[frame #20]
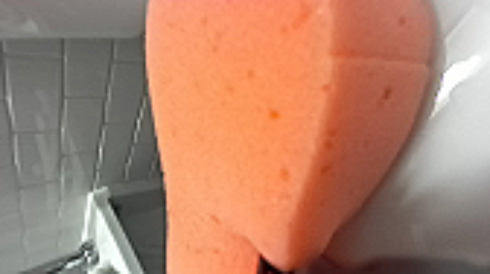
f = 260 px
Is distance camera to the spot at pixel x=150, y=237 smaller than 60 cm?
no
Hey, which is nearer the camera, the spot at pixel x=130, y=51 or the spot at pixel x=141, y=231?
the spot at pixel x=130, y=51
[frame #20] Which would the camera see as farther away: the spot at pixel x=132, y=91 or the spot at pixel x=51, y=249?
the spot at pixel x=51, y=249
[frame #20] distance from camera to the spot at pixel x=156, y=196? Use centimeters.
about 86.2 cm
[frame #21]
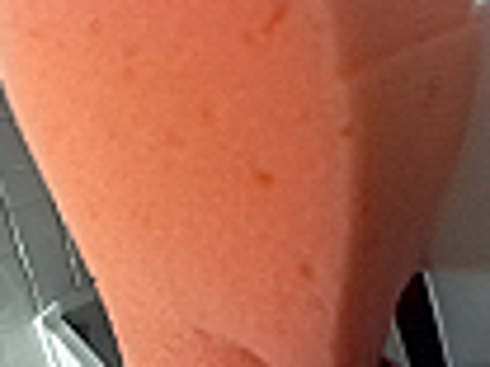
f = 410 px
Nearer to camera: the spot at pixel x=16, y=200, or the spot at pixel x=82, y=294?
the spot at pixel x=16, y=200
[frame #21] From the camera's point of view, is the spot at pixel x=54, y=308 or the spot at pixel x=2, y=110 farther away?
the spot at pixel x=54, y=308
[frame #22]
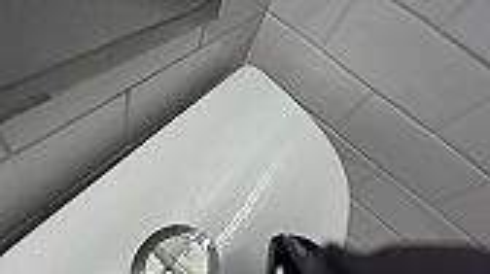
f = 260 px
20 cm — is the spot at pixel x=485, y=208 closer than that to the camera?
no
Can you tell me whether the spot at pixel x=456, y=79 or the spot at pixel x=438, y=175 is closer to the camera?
the spot at pixel x=456, y=79
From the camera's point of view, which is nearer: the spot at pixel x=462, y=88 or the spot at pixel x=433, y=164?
the spot at pixel x=462, y=88
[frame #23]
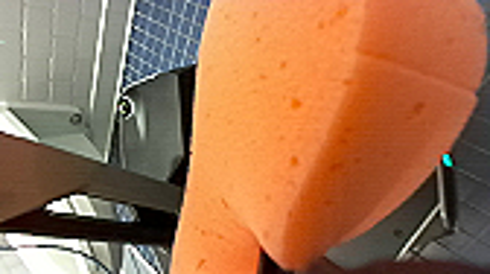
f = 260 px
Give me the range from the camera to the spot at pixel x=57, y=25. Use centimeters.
about 83.5 cm
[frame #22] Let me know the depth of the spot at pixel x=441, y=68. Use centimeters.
about 29.3 cm
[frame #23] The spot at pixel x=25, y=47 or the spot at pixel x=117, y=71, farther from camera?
the spot at pixel x=117, y=71
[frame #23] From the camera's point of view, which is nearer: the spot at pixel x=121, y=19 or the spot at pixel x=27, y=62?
the spot at pixel x=27, y=62
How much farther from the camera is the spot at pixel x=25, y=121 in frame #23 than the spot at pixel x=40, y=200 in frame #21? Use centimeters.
12.5 cm
